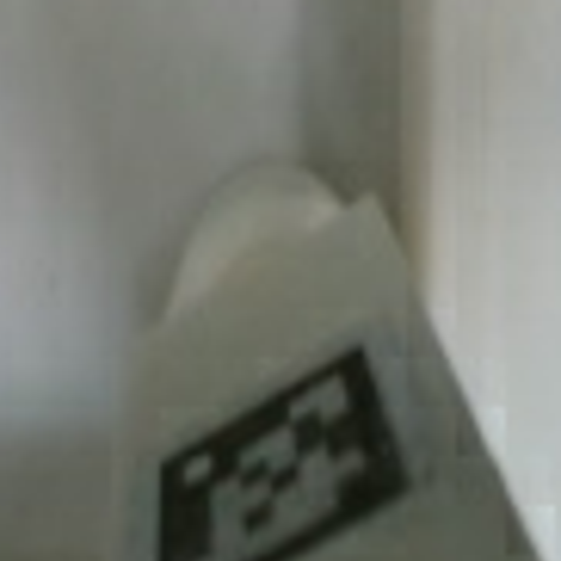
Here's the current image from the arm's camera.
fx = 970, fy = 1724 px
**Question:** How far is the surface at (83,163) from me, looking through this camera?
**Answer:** Approximately 14.8 cm.

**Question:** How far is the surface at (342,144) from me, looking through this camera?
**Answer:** Approximately 14.9 cm.

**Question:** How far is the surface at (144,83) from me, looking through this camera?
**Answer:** Approximately 14.8 cm.

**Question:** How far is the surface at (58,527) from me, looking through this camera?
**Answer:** Approximately 15.0 cm.

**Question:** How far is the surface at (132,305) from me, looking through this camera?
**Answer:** Approximately 14.9 cm.

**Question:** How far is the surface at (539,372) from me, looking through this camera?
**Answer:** Approximately 12.6 cm.

